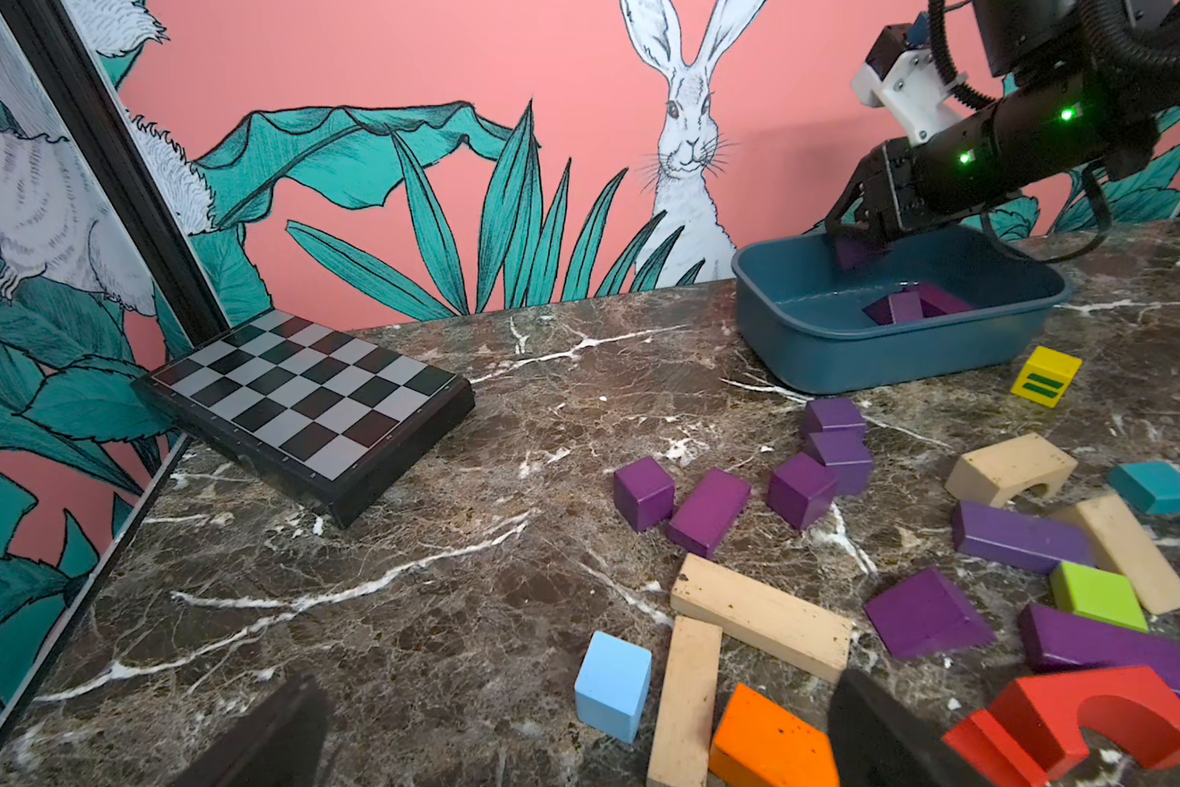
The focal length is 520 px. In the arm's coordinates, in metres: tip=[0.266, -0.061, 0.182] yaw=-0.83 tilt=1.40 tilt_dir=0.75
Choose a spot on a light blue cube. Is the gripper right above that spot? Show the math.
Light blue cube: pixel (620, 662)
Spot straight below the gripper: below the picture
Gap right in the picture ≈ 0.014 m
Gap up in the picture ≈ 0.081 m
Picture right, in the arm's axes = (cos(yaw), sin(yaw)) = (cos(-0.83), sin(-0.83)) = (0.675, -0.738)
Picture up, in the arm's axes = (-sin(yaw), cos(yaw)) = (0.738, 0.675)
Move = gap right × picture right + gap up × picture up = 0.014 × (0.675, -0.738) + 0.081 × (0.738, 0.675) = (0.069, 0.044) m
Goal = tip + move = (0.266, -0.061) + (0.069, 0.044) = (0.335, -0.017) m
Length of the move = √(0.069² + 0.044²) = 0.082 m
Lined up (within 0.02 m)? 0.082 ≥ 0.02, so no
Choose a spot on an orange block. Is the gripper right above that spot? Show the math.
Orange block: pixel (768, 752)
Spot straight below the gripper: below the picture
Gap right in the picture ≈ 0.072 m
Gap up in the picture ≈ 0.044 m
Picture right, in the arm's axes = (cos(yaw), sin(yaw)) = (cos(-0.83), sin(-0.83)) = (0.675, -0.738)
Picture up, in the arm's axes = (-sin(yaw), cos(yaw)) = (0.738, 0.675)
Move = gap right × picture right + gap up × picture up = 0.072 × (0.675, -0.738) + 0.044 × (0.738, 0.675) = (0.081, -0.023) m
Goal = tip + move = (0.266, -0.061) + (0.081, -0.023) = (0.347, -0.084) m
Length of the move = √(0.081² + (-0.023)²) = 0.084 m
Lined up (within 0.02 m)? 0.084 ≥ 0.02, so no
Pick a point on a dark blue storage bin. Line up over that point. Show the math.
Dark blue storage bin: pixel (809, 330)
Spot straight below the gripper: below the picture
Gap right in the picture ≈ 0.170 m
Gap up in the picture ≈ 0.289 m
Picture right, in the arm's axes = (cos(yaw), sin(yaw)) = (cos(-0.83), sin(-0.83)) = (0.675, -0.738)
Picture up, in the arm's axes = (-sin(yaw), cos(yaw)) = (0.738, 0.675)
Move = gap right × picture right + gap up × picture up = 0.170 × (0.675, -0.738) + 0.289 × (0.738, 0.675) = (0.328, 0.070) m
Goal = tip + move = (0.266, -0.061) + (0.328, 0.070) = (0.594, 0.009) m
Length of the move = √(0.328² + 0.070²) = 0.335 m
Lined up before the move (within 0.02 m)? 0.335 ≥ 0.02, so no
